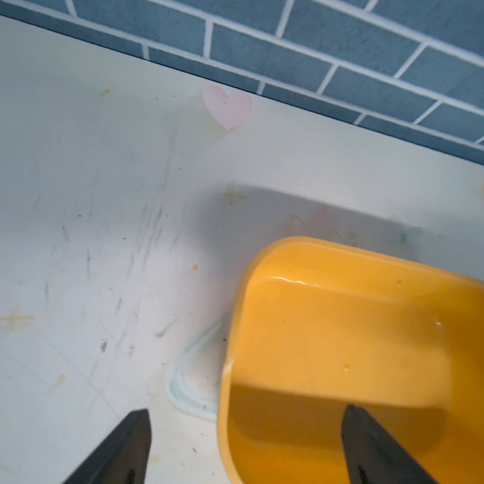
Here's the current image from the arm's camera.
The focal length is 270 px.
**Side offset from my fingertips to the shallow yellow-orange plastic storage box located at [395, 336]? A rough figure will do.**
right by 15 centimetres

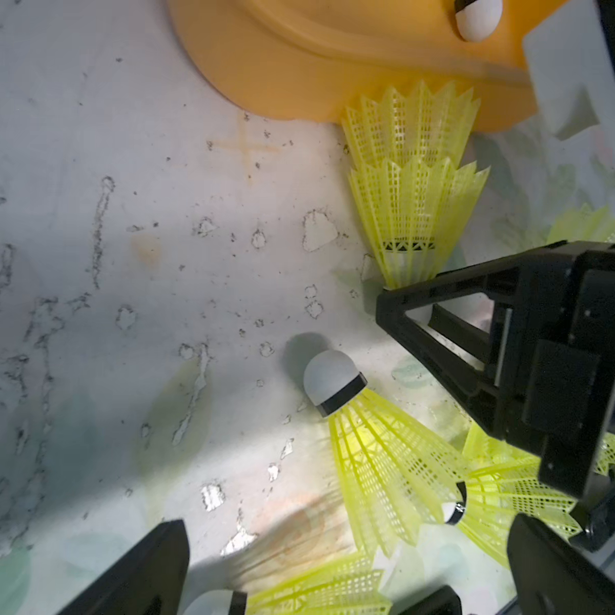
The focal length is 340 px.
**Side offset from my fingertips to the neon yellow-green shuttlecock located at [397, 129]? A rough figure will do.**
right by 2 centimetres

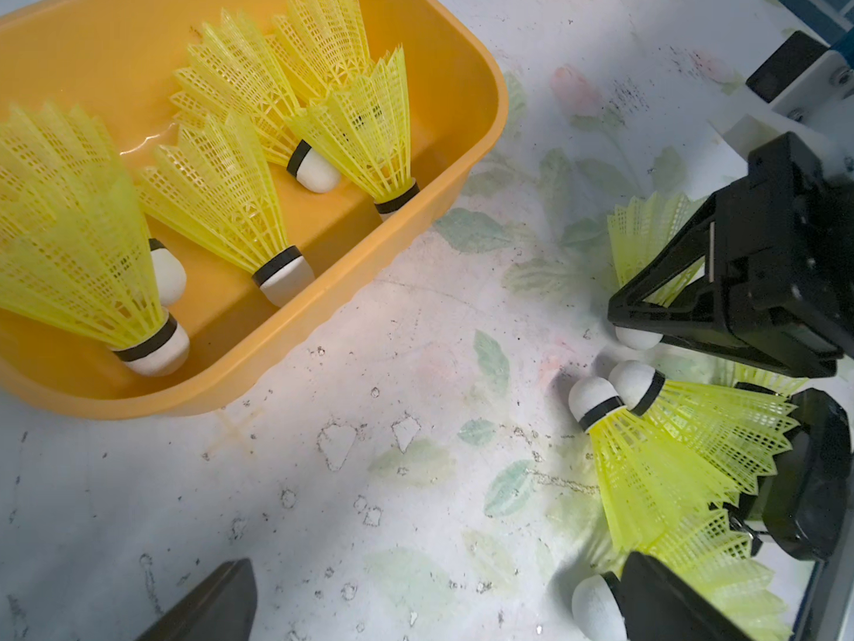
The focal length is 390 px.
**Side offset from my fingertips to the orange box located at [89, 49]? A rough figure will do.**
left by 16 centimetres

